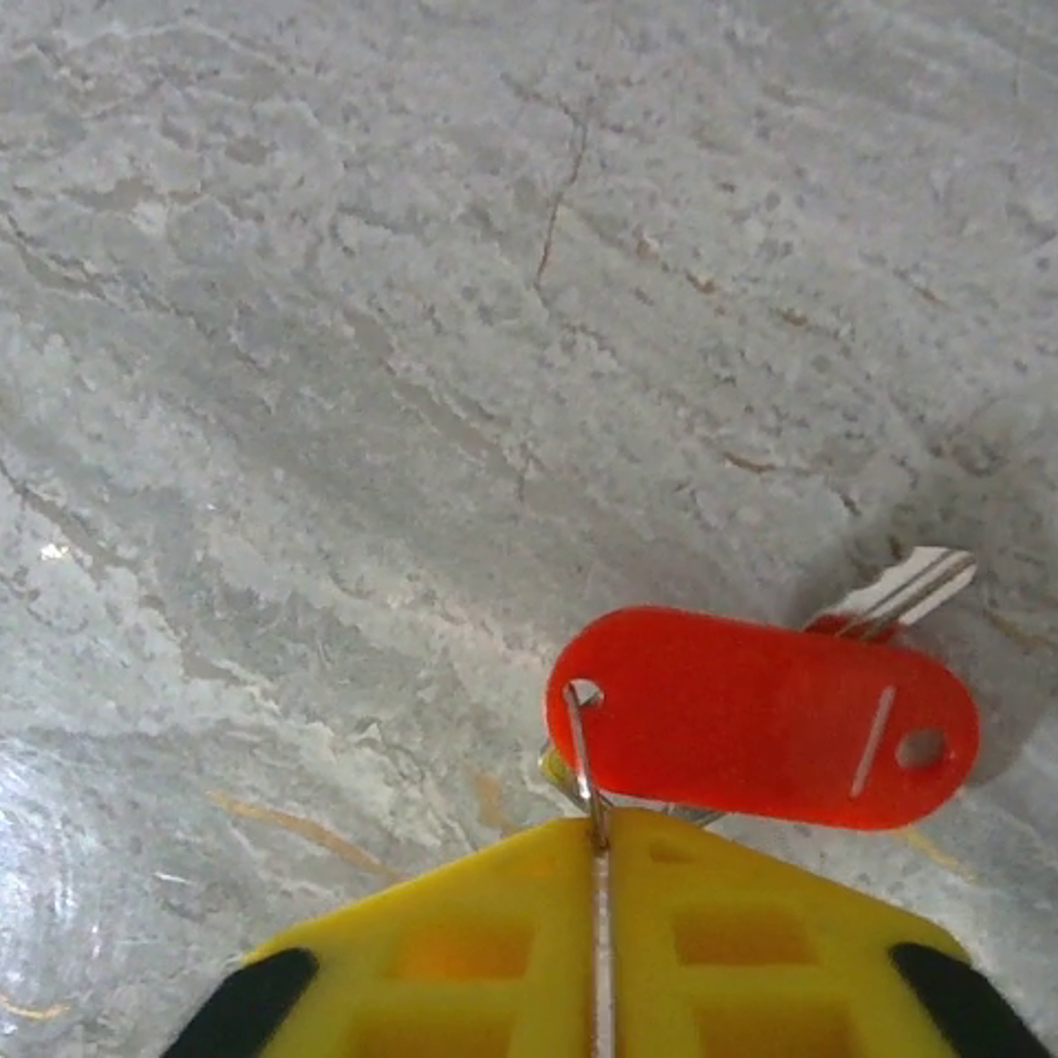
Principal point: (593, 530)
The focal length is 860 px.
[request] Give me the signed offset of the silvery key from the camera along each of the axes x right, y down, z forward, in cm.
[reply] (3.6, 0.6, 9.7)
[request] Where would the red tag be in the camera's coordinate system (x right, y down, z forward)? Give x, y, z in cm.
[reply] (1.9, 2.0, 9.2)
